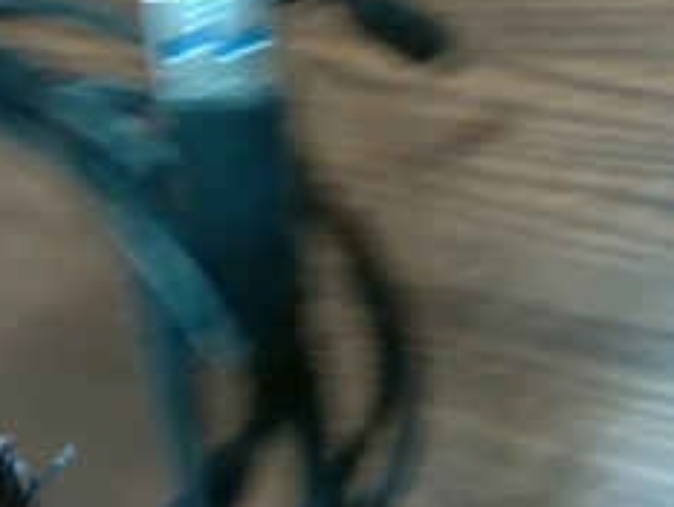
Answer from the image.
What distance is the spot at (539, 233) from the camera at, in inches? 10.0
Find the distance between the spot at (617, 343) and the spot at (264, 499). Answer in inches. 4.2
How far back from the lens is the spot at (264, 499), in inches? 10.6
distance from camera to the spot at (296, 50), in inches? 12.4
